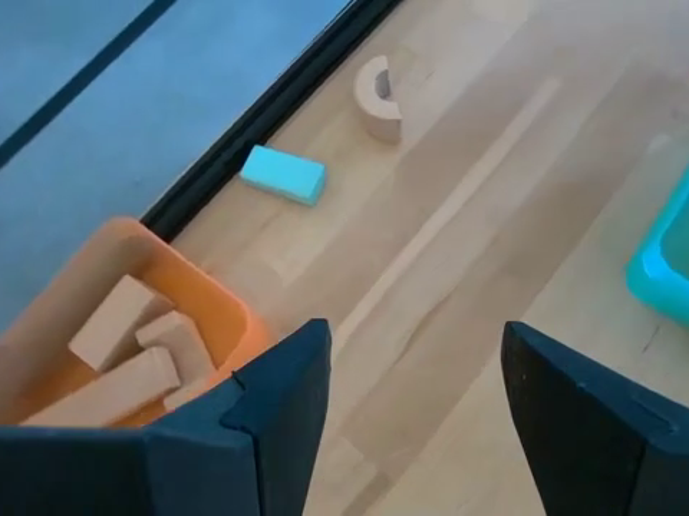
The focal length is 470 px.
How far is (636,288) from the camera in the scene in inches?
11.49

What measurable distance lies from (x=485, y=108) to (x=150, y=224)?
0.277 meters

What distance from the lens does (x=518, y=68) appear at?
0.375 metres

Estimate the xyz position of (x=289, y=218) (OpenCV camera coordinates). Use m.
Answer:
(-0.042, -0.030, 0.361)

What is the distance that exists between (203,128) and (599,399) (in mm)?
1436

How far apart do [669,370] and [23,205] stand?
1.569m

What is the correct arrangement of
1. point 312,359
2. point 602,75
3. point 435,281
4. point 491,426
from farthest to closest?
1. point 602,75
2. point 435,281
3. point 491,426
4. point 312,359

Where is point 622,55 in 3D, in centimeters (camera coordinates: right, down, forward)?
(22.7, -16.6, 36.4)

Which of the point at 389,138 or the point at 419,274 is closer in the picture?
the point at 419,274

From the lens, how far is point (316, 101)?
39.2 centimetres

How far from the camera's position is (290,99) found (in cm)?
38.4

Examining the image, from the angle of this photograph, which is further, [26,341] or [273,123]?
[273,123]

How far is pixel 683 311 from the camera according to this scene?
10.73 inches

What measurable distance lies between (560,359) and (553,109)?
13.19 inches

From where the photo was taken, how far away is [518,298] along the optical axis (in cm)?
31.5

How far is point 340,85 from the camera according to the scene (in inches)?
15.50

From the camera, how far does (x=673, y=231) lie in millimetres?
313

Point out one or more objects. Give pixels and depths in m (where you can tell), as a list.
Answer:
- orange tray (233,318)
- pale arch-shaped block (378,99): 0.355 m
- mint-green block (283,174): 0.359 m
